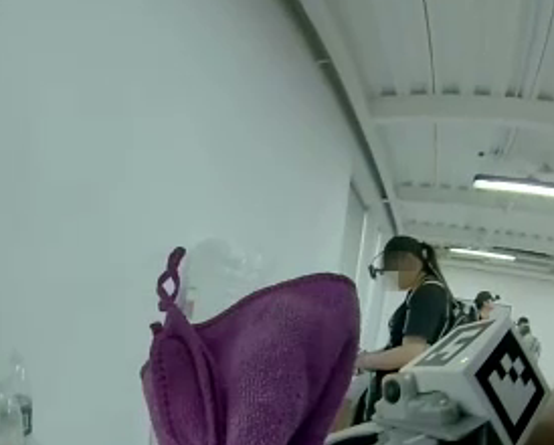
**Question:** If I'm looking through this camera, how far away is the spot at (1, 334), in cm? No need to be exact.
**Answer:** 47 cm or so.

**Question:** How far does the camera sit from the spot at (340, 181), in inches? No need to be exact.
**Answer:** I'd say 100 in.

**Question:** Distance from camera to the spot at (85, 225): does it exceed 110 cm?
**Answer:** no

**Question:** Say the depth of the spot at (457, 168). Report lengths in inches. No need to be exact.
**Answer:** The depth is 131 in.

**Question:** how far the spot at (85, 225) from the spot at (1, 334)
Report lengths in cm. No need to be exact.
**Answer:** Somewhere around 33 cm.

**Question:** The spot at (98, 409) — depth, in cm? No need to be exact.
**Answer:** The camera is 65 cm from the spot at (98, 409).

